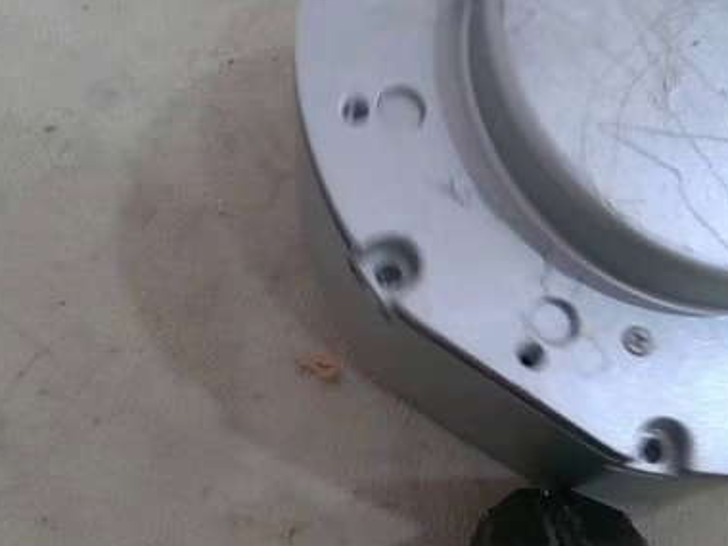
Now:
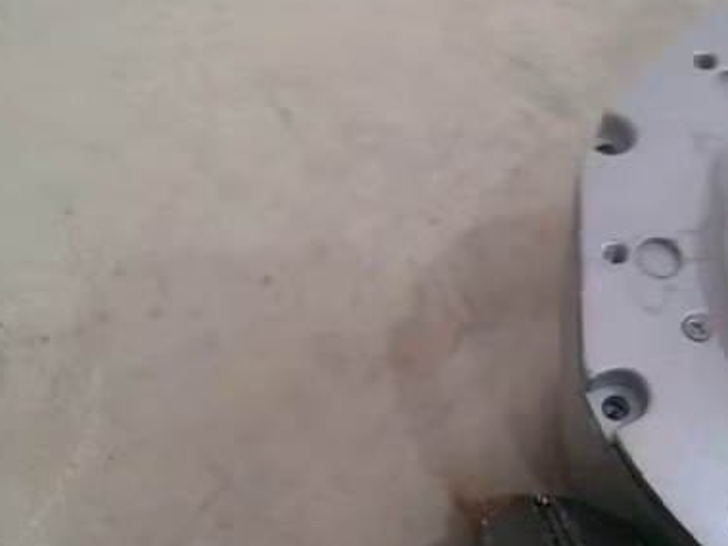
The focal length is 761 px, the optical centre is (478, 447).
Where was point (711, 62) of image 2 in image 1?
out of view
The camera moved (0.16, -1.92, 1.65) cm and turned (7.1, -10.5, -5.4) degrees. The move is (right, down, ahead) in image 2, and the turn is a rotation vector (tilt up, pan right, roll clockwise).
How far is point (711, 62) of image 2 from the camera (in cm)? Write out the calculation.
Same point in image 1: out of view, so can't triangulate
Depth ~ 9.0 cm
